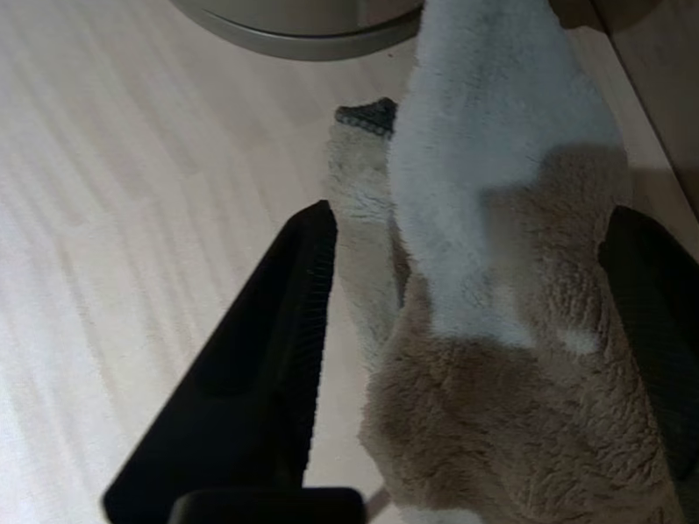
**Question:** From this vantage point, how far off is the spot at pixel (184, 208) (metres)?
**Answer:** Roughly 0.214 metres.

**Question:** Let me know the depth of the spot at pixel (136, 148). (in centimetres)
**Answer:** Roughly 21.6 centimetres.

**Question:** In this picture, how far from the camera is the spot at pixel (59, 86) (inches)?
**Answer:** Roughly 8.6 inches.

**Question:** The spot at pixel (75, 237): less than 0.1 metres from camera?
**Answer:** No.

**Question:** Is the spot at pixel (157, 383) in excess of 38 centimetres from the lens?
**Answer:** No.

